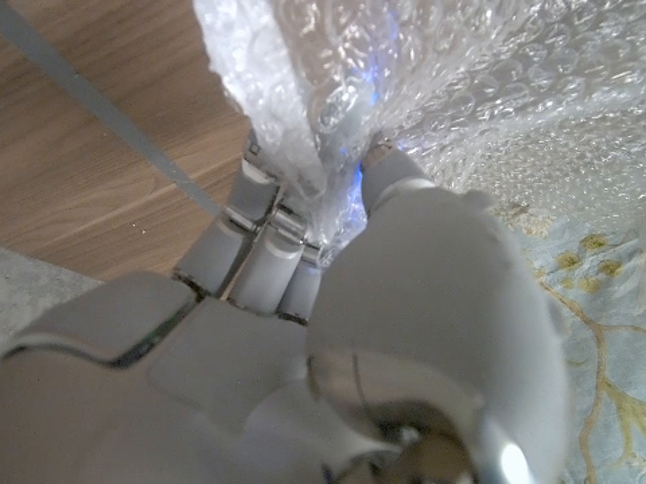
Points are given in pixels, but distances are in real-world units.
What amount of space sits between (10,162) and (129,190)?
9.3 centimetres

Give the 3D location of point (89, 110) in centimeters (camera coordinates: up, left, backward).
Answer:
(10.0, 19.4, -24.3)

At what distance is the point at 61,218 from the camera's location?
0.33 metres

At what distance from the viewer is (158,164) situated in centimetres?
30.7

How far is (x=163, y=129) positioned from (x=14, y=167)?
136mm

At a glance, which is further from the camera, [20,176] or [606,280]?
[606,280]

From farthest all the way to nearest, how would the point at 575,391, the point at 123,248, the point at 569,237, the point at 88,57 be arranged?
the point at 569,237 > the point at 575,391 > the point at 123,248 > the point at 88,57

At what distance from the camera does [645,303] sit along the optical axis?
46.6 centimetres

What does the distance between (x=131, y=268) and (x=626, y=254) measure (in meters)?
0.78

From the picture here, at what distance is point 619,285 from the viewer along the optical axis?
0.49 m

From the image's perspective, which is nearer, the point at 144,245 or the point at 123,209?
the point at 123,209

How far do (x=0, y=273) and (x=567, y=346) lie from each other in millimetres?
778

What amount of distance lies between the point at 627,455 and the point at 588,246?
11.18 inches

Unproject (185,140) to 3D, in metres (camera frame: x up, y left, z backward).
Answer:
(0.093, 0.137, -0.294)

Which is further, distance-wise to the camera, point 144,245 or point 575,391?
point 575,391

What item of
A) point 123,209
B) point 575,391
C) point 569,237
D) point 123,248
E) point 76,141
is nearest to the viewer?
point 76,141

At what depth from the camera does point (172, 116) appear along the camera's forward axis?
271mm

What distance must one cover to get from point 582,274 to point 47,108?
2.359 ft

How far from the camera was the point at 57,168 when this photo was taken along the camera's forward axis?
0.28 m

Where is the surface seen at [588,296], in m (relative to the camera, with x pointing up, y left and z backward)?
(-0.082, -0.427, -0.497)

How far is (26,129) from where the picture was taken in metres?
0.24

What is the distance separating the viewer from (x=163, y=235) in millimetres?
404

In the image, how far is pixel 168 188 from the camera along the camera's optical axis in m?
0.34
